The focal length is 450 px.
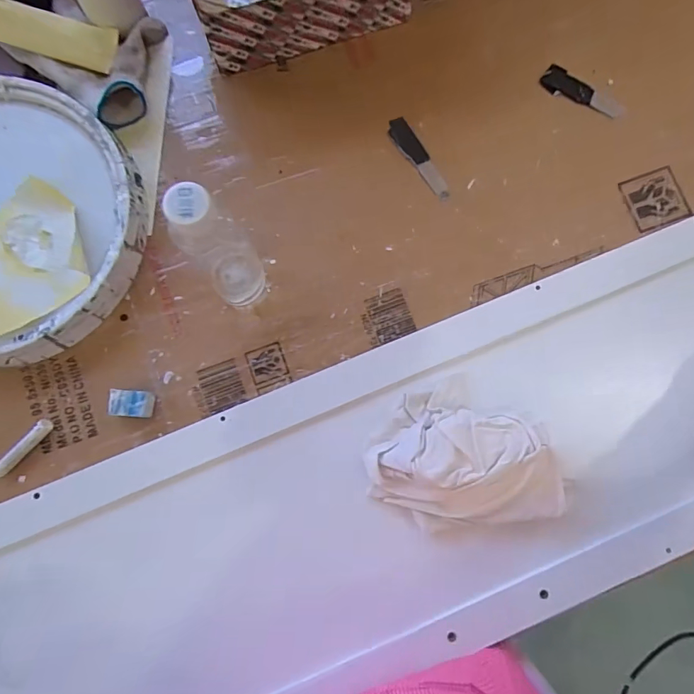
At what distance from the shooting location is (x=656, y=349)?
46.2 cm

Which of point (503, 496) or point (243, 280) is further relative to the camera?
point (243, 280)

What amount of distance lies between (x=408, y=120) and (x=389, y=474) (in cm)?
38.1

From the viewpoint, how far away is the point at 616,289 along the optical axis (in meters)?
0.463

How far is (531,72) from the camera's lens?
505 millimetres

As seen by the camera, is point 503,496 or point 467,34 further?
point 467,34

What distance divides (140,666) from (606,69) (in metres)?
0.794

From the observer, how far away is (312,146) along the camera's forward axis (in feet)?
1.608

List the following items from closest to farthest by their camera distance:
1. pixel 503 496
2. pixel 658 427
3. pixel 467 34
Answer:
1. pixel 503 496
2. pixel 658 427
3. pixel 467 34

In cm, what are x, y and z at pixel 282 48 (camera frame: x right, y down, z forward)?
(-7.0, -32.2, 48.3)

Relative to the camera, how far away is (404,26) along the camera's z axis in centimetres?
50.6

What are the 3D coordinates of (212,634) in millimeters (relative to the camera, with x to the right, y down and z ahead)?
(-145, 310, 481)

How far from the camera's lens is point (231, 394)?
0.457 metres

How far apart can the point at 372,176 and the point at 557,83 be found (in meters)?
0.235

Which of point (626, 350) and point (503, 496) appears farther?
point (626, 350)

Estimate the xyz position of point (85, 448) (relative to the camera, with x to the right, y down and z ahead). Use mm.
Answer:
(-259, 100, 442)

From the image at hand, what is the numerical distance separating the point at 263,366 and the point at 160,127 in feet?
0.932

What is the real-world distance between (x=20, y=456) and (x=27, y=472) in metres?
0.018

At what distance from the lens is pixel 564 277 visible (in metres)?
0.468

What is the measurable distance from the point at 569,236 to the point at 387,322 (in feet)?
0.721

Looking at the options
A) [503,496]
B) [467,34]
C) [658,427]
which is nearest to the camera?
[503,496]

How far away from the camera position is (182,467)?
45.1cm

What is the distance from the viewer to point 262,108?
490 millimetres
